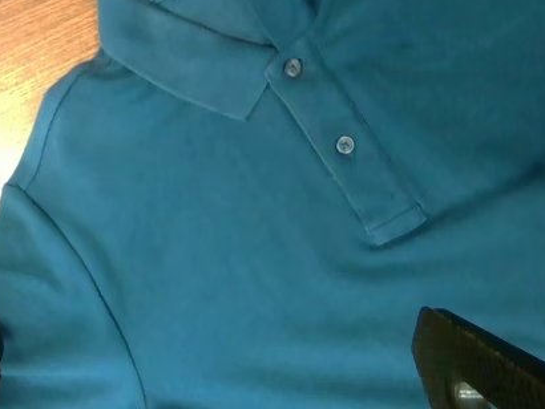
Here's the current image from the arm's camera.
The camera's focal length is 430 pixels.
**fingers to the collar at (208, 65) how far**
22.3 centimetres.

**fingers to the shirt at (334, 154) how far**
20.5 centimetres.

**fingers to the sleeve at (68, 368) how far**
28.3 centimetres.

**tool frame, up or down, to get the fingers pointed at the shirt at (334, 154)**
Down.

